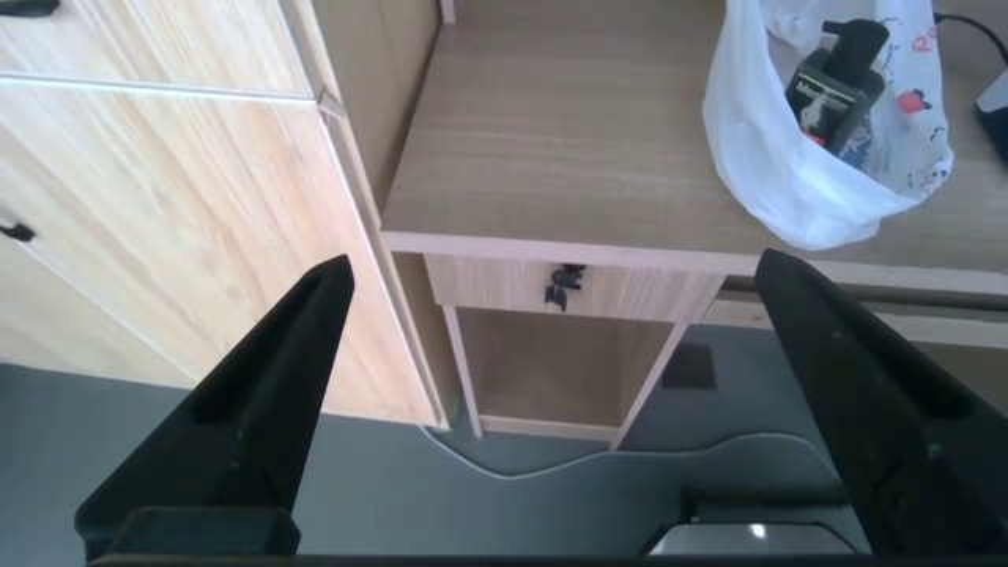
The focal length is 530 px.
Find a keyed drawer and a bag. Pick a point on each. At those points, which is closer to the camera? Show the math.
Keyed drawer: pixel (638, 293), depth ≈ 51.5 cm
Bag: pixel (821, 196), depth ≈ 37.2 cm
Comparison: 37.2 < 51.5
Answer: bag
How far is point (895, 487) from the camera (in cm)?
8.2
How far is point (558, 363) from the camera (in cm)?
99.8
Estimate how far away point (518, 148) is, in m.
0.499
